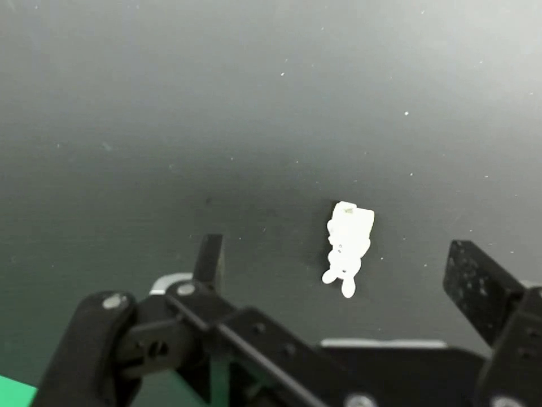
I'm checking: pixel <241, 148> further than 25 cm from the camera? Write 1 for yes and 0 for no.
1
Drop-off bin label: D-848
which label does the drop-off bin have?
The drop-off bin is labelled D-848.
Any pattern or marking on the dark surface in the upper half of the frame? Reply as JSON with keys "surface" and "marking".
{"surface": "dark grey", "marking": "scattered small white specks"}
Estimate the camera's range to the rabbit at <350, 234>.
40.3 cm
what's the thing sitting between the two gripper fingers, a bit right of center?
It's a small white figure shaped like a rabbit, with its ears pointing toward the bottom of the picture.
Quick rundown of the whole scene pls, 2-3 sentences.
A small white rabbit-shaped figure lies on a dark, speckled surface. Black gripper parts reach in along the bottom, with a finger on each side of the figure. There's a bit of bright green in the bottom left corner.
